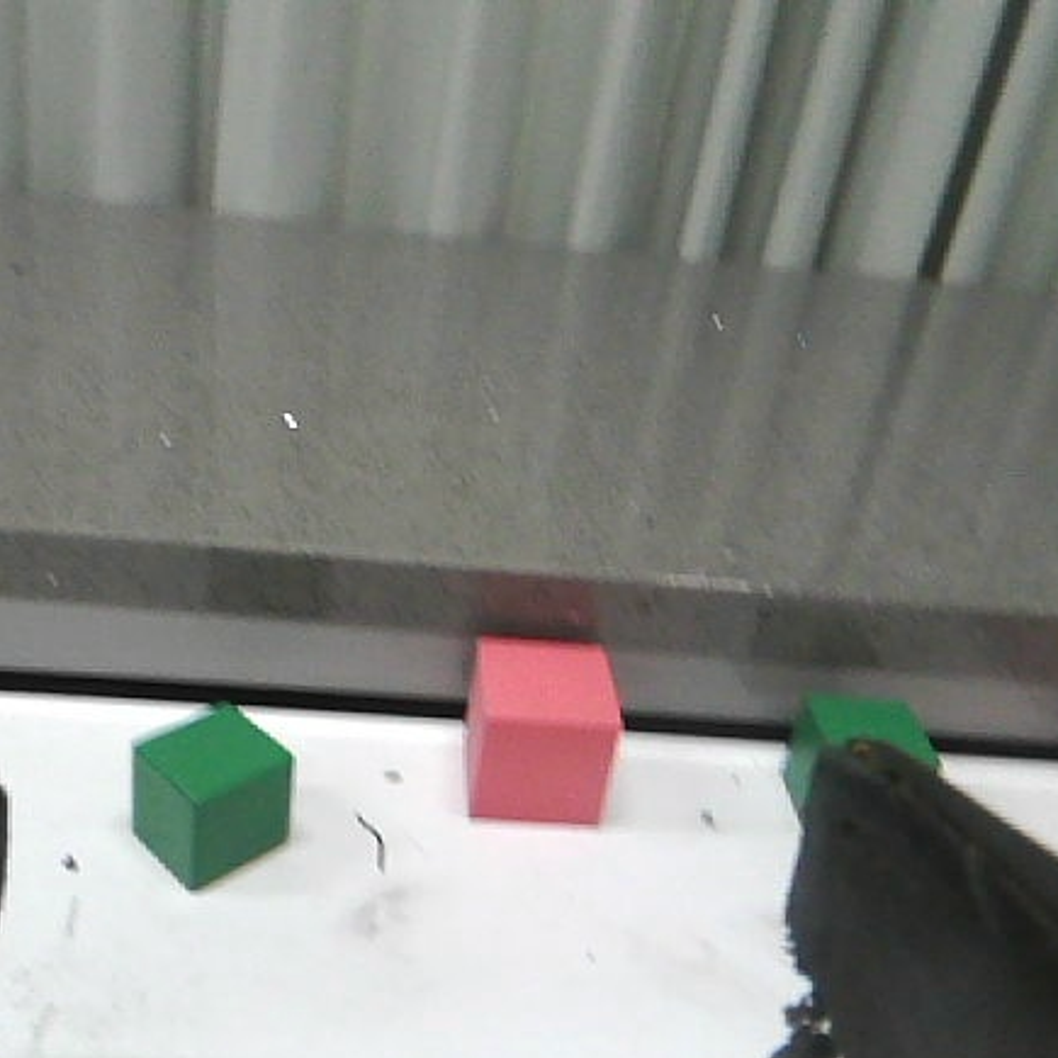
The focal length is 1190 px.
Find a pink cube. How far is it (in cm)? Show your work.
Position in the image: (546, 718)
Edges: (538, 821), (550, 644)
Apparent size = √((550 - 538)² + (821 - 644)²) = 177 px
Real size ≈ 8.0 cm
Distance from the camera = focal length · real size / apparent size = 1190 · 8.0 / 177 = 53.8 cm
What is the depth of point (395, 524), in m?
0.582
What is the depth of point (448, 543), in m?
0.567
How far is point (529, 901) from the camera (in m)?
0.497
